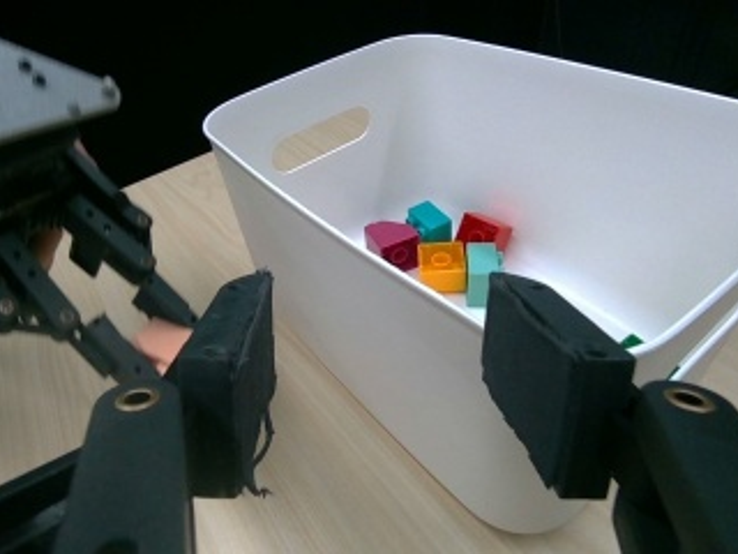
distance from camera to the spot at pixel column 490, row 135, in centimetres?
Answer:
34.5
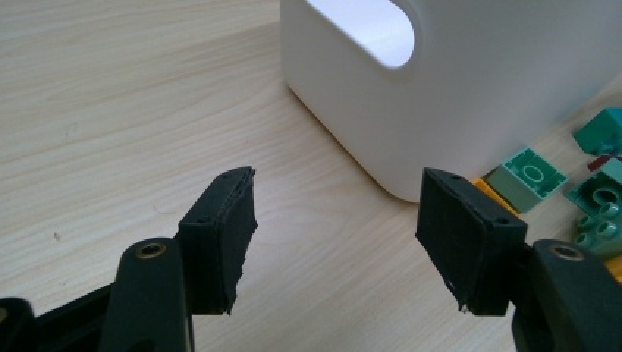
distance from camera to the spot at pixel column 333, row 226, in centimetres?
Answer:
19.4
